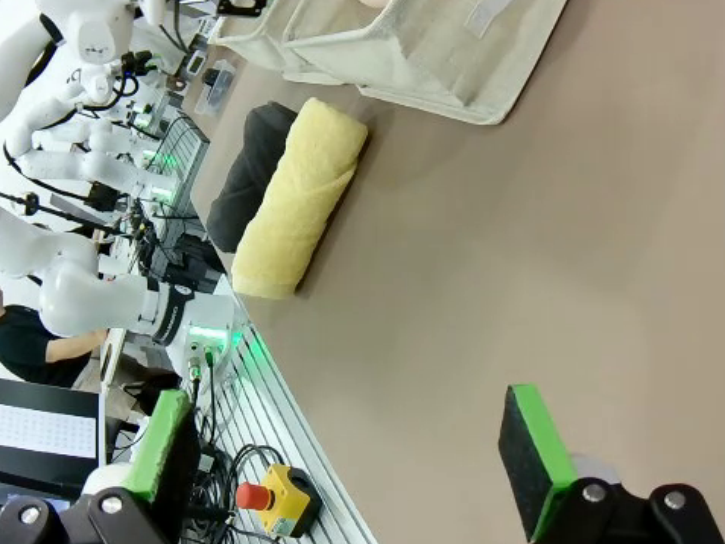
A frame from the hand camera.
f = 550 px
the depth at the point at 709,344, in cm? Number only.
24.0
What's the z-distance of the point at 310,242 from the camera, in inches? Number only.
22.9
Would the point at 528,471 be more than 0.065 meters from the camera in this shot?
Yes.
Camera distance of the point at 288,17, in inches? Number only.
22.9
